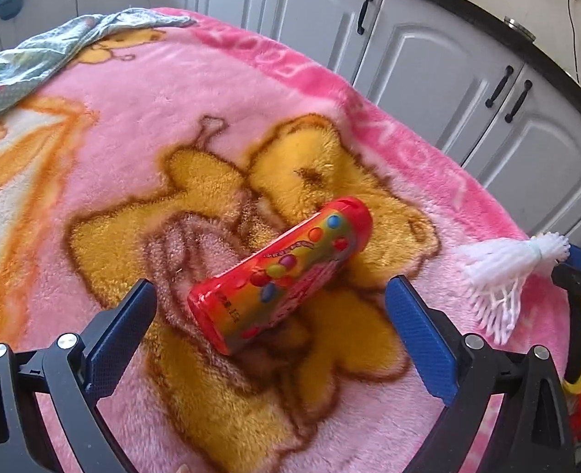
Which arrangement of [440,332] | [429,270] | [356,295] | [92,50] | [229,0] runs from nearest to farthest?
1. [440,332]
2. [356,295]
3. [429,270]
4. [92,50]
5. [229,0]

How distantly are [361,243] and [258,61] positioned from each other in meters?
0.249

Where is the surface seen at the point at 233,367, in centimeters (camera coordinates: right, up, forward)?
(-2.3, -5.7, 11.2)

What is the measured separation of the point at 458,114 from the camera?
59.0 centimetres

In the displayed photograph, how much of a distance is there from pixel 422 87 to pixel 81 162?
75.7 centimetres

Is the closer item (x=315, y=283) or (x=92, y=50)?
(x=315, y=283)

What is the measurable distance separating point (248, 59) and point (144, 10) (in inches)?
11.74

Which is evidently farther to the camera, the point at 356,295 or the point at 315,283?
the point at 356,295

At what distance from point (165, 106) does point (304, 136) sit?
0.114 metres

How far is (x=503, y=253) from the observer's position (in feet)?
0.521

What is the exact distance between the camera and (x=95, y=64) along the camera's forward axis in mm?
215

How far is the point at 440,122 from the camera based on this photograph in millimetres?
639

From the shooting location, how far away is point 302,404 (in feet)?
0.357

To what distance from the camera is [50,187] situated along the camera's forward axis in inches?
5.10

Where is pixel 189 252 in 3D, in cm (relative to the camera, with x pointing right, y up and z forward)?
(-5.0, -0.9, 13.5)

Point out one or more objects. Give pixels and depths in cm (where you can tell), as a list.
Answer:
- pink blanket (130, 134): 16.8 cm
- pale green cloth (2, 79)
- red candy tube (284, 277): 10.6 cm

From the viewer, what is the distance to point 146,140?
169 millimetres

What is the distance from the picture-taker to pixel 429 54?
0.537 m
